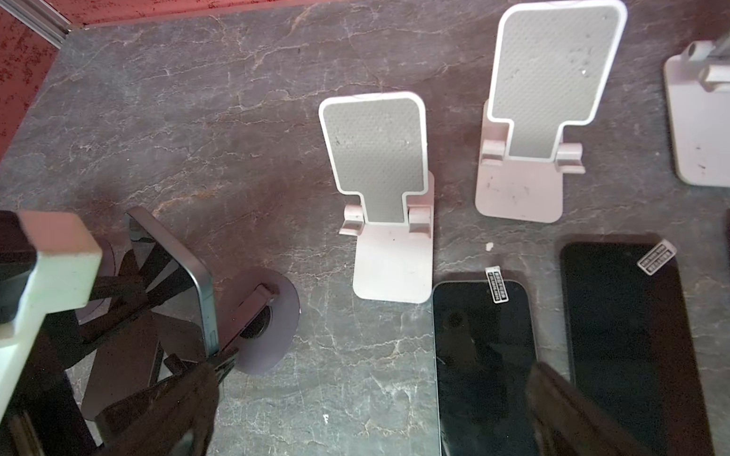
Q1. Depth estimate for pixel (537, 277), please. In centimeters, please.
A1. 25.1

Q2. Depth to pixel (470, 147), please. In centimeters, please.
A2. 28.9

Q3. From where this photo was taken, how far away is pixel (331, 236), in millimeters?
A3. 300

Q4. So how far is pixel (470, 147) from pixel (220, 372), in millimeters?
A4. 258

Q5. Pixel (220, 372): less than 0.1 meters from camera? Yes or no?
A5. No.

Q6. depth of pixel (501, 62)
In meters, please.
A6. 0.195

